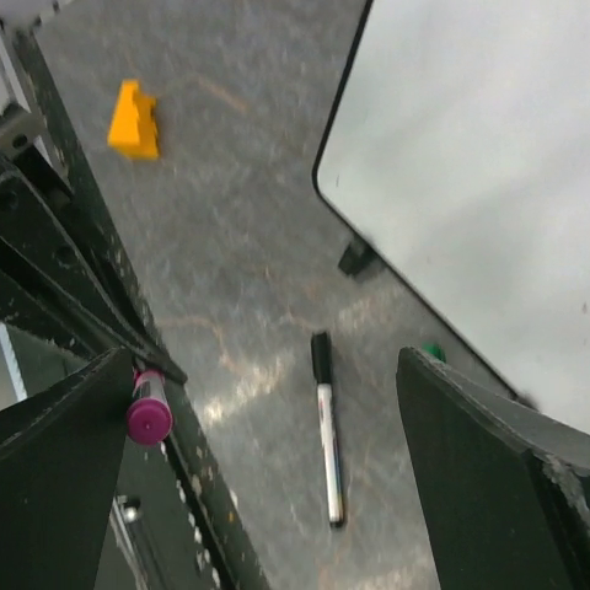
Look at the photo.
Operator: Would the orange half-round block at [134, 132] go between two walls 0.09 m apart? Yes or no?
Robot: Yes.
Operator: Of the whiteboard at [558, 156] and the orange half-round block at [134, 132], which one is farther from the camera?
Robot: The orange half-round block.
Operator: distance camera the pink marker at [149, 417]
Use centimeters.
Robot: 12.9 cm.
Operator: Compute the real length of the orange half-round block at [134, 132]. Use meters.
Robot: 0.074 m.
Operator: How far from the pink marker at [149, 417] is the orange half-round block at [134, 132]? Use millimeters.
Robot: 419 mm.
